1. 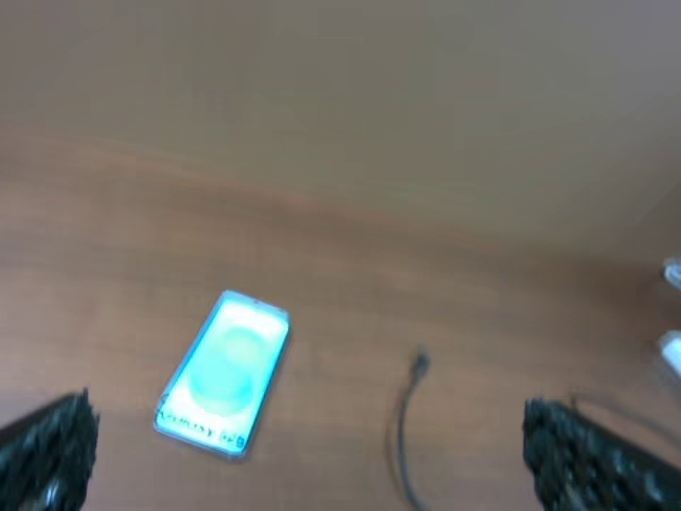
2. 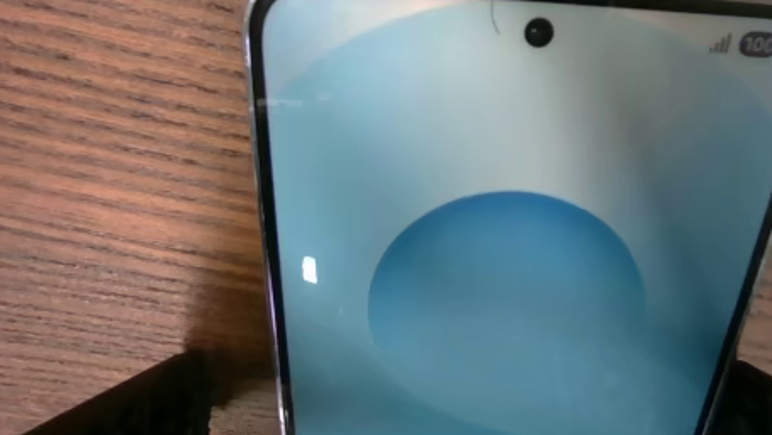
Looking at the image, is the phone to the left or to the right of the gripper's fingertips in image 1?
left
